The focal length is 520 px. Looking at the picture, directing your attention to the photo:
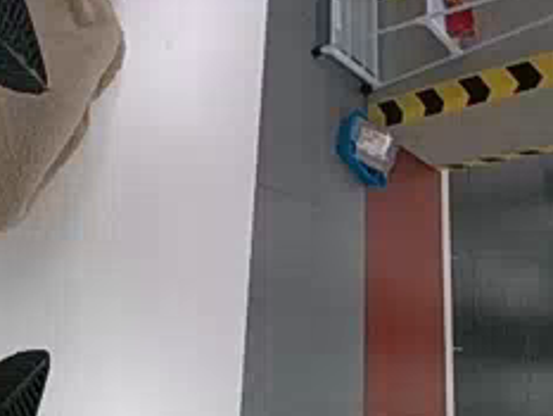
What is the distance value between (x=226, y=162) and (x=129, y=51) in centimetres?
14.3

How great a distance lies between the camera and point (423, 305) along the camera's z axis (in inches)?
104.42

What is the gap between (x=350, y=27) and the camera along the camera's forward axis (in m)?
2.272

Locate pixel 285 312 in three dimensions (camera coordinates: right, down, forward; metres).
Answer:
(0.031, 0.367, 1.804)

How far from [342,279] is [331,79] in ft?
2.804

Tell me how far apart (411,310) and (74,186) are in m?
2.361

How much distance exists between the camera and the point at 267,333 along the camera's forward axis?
1717 millimetres

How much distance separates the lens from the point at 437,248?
9.461ft

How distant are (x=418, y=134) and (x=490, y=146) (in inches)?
15.96

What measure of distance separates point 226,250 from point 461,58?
6.403ft

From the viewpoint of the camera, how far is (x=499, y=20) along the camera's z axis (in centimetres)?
213.1

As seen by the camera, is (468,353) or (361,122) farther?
(468,353)

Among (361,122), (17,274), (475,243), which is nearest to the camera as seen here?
(17,274)

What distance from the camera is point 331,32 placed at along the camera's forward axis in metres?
2.158

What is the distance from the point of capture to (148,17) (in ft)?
1.575

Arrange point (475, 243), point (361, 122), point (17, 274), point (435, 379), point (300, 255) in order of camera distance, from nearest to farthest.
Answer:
point (17, 274) → point (300, 255) → point (361, 122) → point (435, 379) → point (475, 243)

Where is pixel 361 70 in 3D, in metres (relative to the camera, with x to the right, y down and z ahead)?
(0.372, -0.604, 2.296)

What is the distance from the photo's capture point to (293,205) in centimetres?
192.0

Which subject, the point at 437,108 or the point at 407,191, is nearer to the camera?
the point at 437,108

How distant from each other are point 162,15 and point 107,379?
1.096 ft

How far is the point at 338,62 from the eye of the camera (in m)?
2.303

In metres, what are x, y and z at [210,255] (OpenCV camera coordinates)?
(-0.065, 0.046, 0.495)

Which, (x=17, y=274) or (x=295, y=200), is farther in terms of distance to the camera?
(x=295, y=200)
